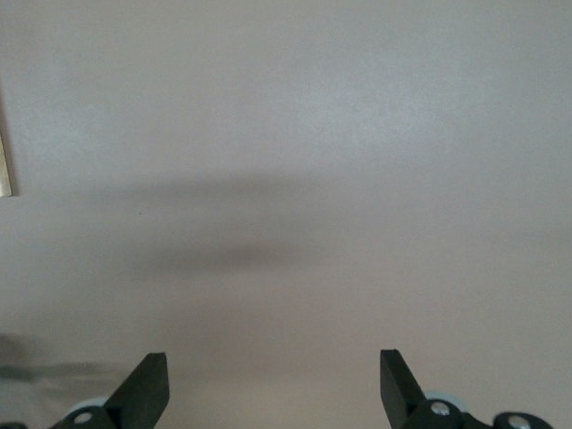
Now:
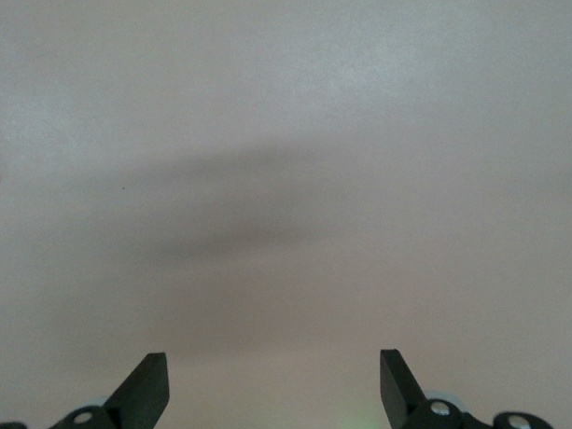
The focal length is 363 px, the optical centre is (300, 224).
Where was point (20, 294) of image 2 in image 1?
[18, 306]
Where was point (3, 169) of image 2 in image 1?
[26, 182]
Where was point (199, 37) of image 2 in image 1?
[233, 81]
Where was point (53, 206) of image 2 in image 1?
[68, 223]
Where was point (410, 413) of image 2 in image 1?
on the gripper
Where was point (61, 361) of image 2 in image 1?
[47, 379]
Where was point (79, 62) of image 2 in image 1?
[117, 91]
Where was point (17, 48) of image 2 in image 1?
[62, 72]
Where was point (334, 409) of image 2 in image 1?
out of view
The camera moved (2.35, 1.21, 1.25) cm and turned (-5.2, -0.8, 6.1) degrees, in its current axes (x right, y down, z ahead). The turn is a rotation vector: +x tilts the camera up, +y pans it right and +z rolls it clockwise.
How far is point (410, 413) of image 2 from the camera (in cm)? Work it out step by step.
Match in image 1: it moves with the camera, so can't triangulate
Depth ≈ 11.3 cm
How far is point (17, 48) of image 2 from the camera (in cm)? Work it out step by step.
Match in image 1: (62, 72)
Lens distortion: small
Without the rotation = (62, 72) rotated by (5.2, 0.8, -6.1) degrees = (43, 61)
Parallax in x = 43 − 17 = 26 px
Pixels from centre = 43 − 300 = -257 px
Depth = (focal length × move right − pixels from centre × move ahead) / parallax = (363 × 2.35 − (-257) × 1.25) / 26 = (853.05 − (-321.25)) / 26 = 1174.3 / 26 = 45.2 cm
